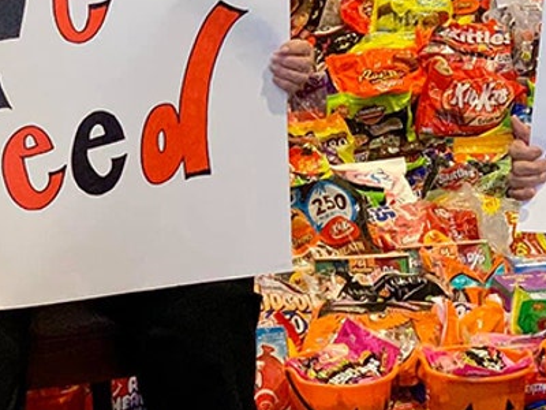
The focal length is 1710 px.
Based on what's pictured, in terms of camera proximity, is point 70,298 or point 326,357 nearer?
point 70,298

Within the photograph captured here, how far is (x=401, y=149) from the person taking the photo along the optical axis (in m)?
3.20

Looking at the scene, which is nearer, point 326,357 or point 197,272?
point 197,272

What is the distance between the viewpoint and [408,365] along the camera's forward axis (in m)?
2.60

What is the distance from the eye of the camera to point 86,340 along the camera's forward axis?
6.68ft

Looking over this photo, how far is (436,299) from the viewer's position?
2.75 m

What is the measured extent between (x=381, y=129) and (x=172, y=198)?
1.29 metres

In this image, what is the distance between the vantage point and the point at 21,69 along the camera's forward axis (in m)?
1.91

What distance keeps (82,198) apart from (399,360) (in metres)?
0.78

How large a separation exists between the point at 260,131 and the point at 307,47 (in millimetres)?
112

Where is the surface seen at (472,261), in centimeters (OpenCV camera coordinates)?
(33, 10, 286)

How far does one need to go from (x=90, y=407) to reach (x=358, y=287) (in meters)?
0.53

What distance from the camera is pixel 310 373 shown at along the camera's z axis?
244 centimetres

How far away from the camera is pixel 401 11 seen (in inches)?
129

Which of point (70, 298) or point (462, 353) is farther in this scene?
point (462, 353)

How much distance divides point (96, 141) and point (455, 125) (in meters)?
1.35

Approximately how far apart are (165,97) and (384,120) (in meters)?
1.30

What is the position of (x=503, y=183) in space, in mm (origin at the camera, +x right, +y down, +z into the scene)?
(410, -37, 3037)

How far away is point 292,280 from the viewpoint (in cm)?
282

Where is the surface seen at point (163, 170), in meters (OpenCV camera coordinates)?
(-0.12, -0.04, 1.96)

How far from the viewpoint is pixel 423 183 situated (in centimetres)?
308
